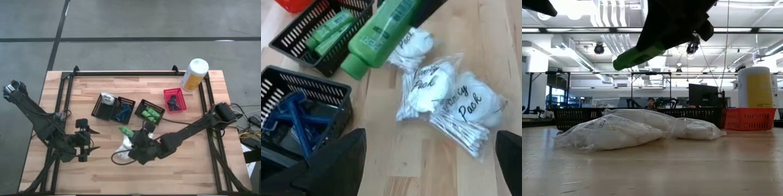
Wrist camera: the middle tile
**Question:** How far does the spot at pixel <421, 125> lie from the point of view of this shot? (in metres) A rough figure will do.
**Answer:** It's about 0.32 m away.

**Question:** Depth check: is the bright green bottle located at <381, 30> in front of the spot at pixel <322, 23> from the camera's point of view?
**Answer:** yes

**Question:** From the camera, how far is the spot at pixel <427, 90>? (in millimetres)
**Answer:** About 309 mm.

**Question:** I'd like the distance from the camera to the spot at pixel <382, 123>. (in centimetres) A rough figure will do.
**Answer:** It's about 34 cm away.

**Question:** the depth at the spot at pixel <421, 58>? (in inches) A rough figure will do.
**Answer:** That's 14 in.

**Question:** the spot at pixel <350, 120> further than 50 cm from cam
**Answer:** no

